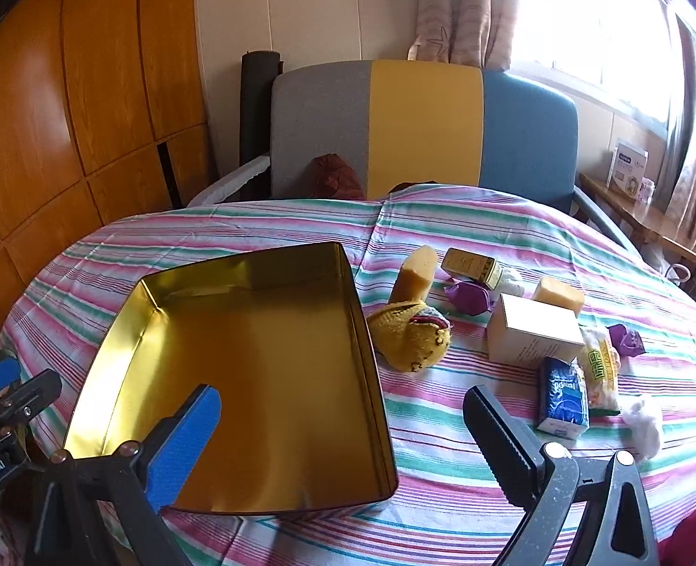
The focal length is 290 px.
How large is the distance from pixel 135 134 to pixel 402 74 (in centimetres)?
102.9

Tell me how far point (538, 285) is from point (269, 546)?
367mm

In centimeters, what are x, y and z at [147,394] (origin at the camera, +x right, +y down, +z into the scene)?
(-21.1, 11.4, 23.6)

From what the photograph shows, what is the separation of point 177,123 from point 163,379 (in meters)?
1.293

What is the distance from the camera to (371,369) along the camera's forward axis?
212mm

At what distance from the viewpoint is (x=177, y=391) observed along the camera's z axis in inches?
9.53

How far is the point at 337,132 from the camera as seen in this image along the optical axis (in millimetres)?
917

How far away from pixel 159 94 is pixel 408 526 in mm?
1500

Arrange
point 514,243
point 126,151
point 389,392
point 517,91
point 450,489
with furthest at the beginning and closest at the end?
point 126,151, point 517,91, point 514,243, point 389,392, point 450,489

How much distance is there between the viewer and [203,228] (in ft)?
1.714

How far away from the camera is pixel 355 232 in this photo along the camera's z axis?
0.464 meters

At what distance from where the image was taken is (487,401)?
86 mm

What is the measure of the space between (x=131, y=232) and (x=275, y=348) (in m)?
0.579

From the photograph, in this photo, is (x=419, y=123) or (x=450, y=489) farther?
(x=419, y=123)

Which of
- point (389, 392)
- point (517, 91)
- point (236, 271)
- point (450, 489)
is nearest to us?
point (450, 489)

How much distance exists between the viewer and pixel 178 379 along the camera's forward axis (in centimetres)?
25.3

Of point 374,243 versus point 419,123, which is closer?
point 374,243

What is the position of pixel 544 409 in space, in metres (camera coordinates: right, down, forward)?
(0.177, 0.109, 0.198)

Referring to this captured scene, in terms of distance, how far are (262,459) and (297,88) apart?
1.110 metres

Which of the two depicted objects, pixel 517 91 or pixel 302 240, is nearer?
pixel 302 240

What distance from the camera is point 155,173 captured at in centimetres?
98.3

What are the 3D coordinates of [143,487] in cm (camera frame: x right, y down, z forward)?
(-5.3, 5.1, 4.7)

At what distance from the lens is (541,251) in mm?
402
